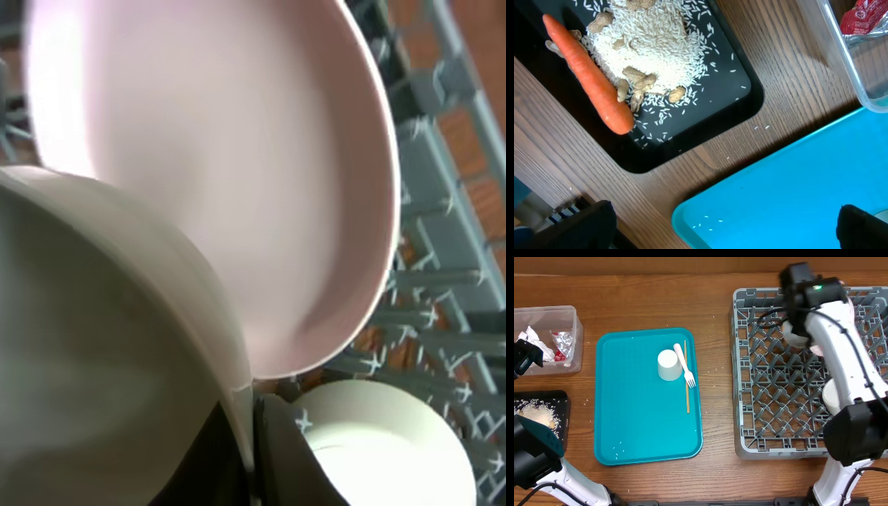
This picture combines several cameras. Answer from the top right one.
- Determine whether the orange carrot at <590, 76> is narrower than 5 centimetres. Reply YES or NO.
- YES
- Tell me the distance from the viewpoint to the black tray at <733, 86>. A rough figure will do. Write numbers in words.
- Twenty-seven centimetres
